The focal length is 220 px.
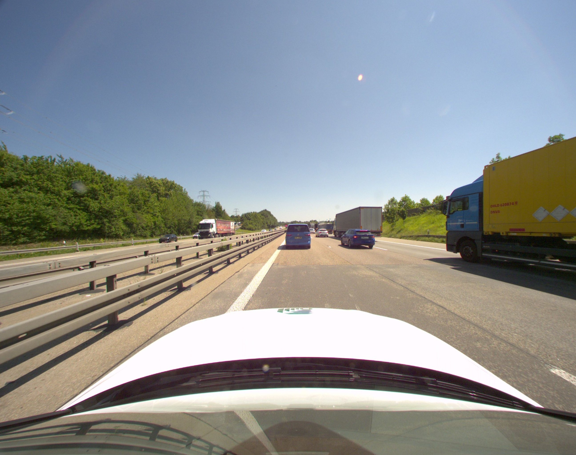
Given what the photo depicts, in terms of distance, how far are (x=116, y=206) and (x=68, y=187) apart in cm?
587

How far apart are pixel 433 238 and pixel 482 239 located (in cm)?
1662

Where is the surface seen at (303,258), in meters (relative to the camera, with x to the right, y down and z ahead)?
(0.56, 1.61, 10.88)

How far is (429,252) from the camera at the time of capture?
43.7 feet

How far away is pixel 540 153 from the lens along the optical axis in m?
6.70

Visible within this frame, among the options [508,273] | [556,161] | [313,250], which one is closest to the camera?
[556,161]

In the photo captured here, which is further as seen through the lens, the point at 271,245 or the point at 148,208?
the point at 148,208

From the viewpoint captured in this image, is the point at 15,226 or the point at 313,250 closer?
the point at 313,250

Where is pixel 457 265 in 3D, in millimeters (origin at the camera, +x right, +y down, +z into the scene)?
(6526, 1539, 8480)

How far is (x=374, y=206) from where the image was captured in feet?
79.4

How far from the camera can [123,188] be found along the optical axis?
46.4m

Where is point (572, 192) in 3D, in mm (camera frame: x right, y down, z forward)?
(7730, -926, 5938)

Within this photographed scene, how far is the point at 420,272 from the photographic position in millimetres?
7314

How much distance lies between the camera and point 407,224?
42.5 meters

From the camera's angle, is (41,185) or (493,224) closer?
(493,224)

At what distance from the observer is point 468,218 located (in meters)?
9.49

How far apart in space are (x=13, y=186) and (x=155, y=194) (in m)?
41.9

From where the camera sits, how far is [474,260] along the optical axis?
9.19 m

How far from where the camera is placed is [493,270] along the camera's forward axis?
25.1 ft

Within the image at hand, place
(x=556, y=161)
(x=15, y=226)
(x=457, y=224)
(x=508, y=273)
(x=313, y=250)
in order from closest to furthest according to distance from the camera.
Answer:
1. (x=556, y=161)
2. (x=508, y=273)
3. (x=457, y=224)
4. (x=313, y=250)
5. (x=15, y=226)

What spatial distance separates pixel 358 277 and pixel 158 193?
241ft

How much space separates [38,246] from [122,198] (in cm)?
2010

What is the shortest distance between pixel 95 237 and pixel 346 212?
38567mm
